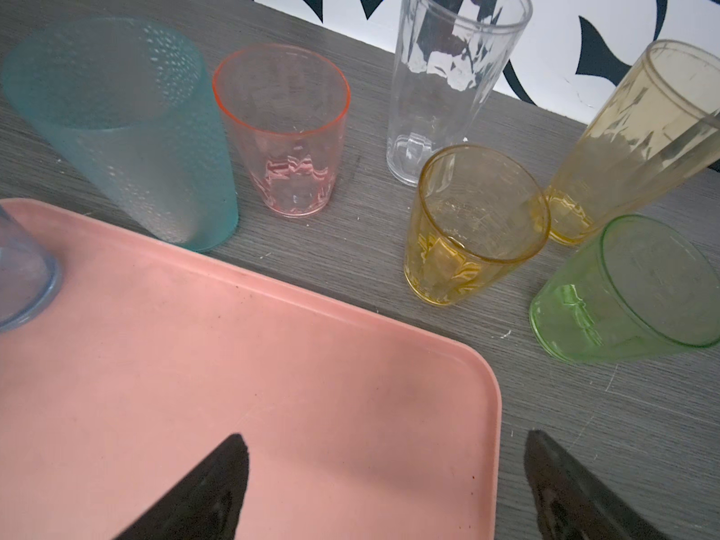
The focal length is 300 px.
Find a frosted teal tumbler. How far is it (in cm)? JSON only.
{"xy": [108, 83], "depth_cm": 17.1}
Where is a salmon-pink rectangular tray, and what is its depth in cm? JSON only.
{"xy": [174, 351], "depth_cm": 19.7}
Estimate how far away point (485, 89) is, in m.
0.223
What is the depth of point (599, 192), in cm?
24.9
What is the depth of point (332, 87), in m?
0.218
